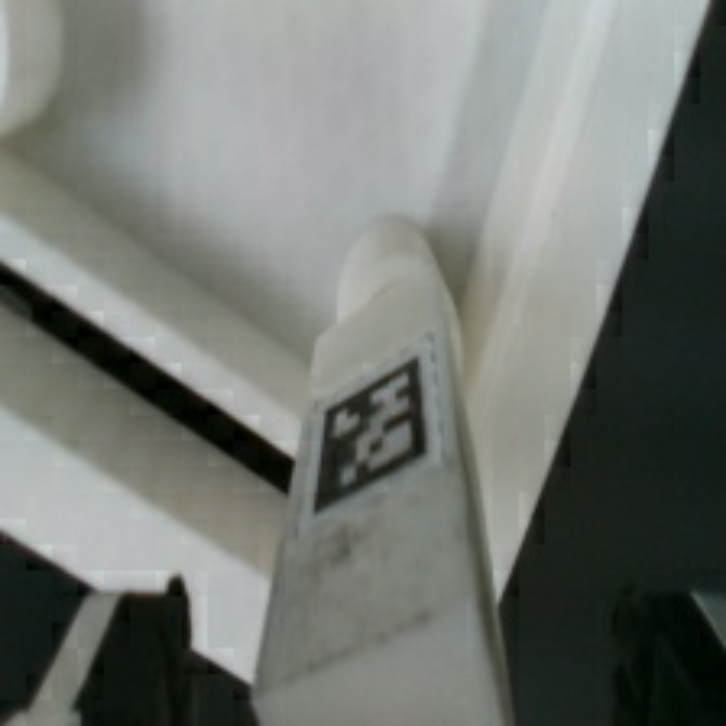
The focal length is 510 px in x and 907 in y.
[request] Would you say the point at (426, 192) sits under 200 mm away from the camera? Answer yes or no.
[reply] yes
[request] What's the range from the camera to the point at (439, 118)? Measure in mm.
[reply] about 145 mm
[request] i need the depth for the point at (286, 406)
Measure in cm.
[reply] about 14.3 cm
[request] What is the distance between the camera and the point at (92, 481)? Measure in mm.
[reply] about 130 mm
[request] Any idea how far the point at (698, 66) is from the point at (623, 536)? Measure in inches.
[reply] about 3.5 in
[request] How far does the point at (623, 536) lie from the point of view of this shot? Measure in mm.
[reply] about 179 mm
